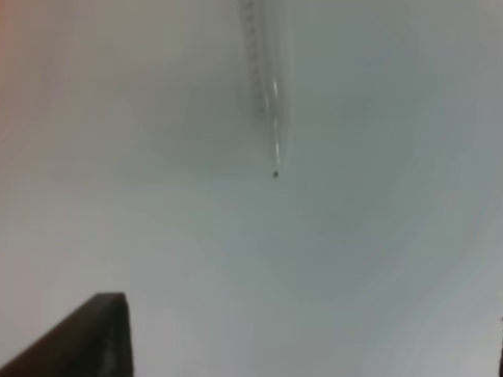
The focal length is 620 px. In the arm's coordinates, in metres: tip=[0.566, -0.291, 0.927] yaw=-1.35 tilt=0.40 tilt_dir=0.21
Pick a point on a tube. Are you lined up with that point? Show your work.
Tube: pixel (261, 39)
Spot straight below the gripper: (301, 239)
Gap right in the image ≈ -0.020 m
Gap up in the image ≈ 0.102 m
Image right, in the arm's axes = (cos(yaw), sin(yaw)) = (cos(-1.35), sin(-1.35)) = (0.219, -0.976)
Image up, in the arm's axes = (-sin(yaw), cos(yaw)) = (0.976, 0.219)
Move = gap right × image right + gap up × image up = -0.020 × (0.219, -0.976) + 0.102 × (0.976, 0.219) = (0.095, 0.042) m
New position = tip + move = (0.566, -0.291) + (0.095, 0.042) = (0.661, -0.249) m
Length of the move = √(0.095² + 0.042²) = 0.104 m
Lined up (within 0.02 m)? 0.104 ≥ 0.02, so no
